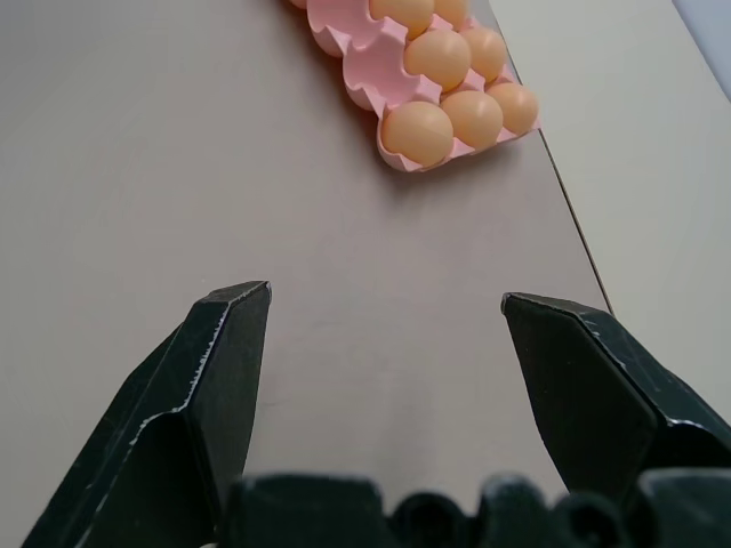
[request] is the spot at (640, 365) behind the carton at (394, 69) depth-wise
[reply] no
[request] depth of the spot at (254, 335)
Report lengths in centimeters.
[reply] It's roughly 8.8 centimeters from the lens.
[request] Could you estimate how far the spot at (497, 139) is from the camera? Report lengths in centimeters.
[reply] The camera is 28.6 centimeters from the spot at (497, 139).
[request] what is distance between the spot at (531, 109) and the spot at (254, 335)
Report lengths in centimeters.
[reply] The distance is about 27.4 centimeters.
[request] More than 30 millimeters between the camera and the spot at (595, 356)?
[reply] yes
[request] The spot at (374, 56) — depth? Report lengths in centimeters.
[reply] Its depth is about 27.1 centimeters.
